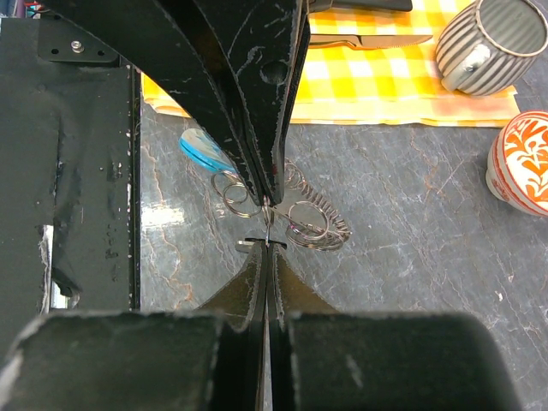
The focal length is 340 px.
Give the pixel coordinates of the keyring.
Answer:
[310, 222]

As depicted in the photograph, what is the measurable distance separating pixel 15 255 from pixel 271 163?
9.86 inches

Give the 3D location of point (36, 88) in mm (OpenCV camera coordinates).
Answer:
(-217, -108, 305)

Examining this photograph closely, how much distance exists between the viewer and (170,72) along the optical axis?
0.087m

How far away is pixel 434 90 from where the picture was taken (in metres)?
0.394

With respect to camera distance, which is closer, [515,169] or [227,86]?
[227,86]

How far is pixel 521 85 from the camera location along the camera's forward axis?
0.434 metres

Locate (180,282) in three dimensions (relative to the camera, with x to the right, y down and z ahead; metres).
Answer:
(-0.079, 0.065, 0.286)

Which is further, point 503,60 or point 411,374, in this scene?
point 503,60

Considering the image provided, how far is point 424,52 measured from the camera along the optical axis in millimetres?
409

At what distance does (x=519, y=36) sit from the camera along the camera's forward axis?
1.213ft

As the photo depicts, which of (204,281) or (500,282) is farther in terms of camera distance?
(500,282)

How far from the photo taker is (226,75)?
0.308 feet

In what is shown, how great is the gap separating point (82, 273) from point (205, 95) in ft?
0.778

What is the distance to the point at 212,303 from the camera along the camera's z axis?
3.43 inches

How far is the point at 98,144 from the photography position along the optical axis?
0.996 ft

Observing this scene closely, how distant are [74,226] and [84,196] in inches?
1.07

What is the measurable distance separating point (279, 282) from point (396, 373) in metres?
0.071
